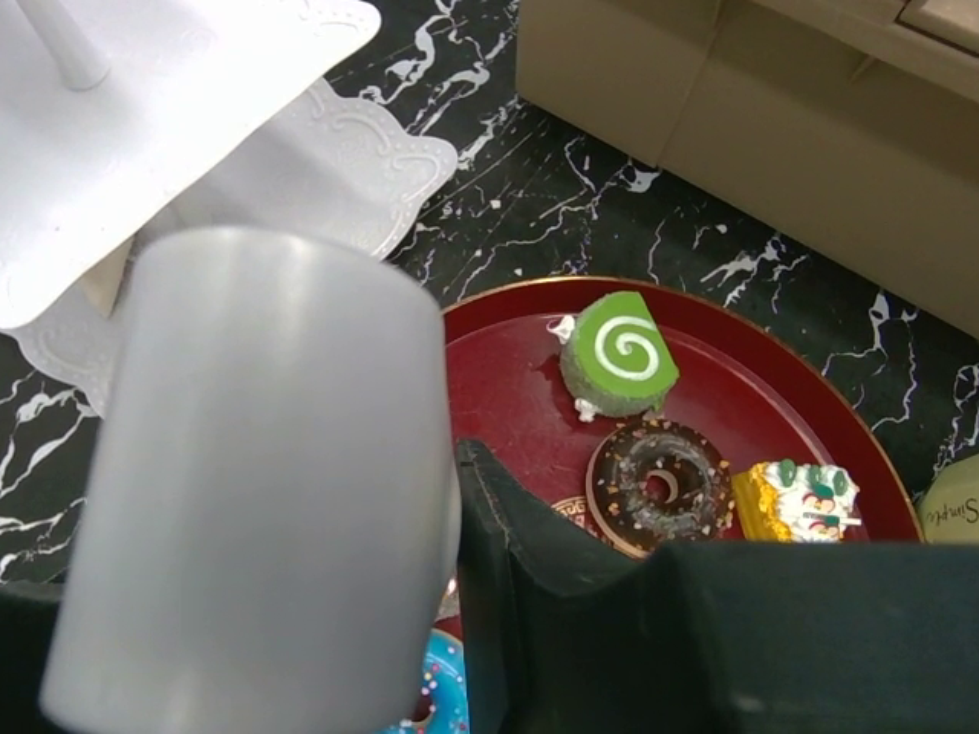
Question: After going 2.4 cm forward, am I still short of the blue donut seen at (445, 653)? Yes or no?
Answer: No.

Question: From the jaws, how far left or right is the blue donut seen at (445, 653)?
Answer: Right: 0.023 m.

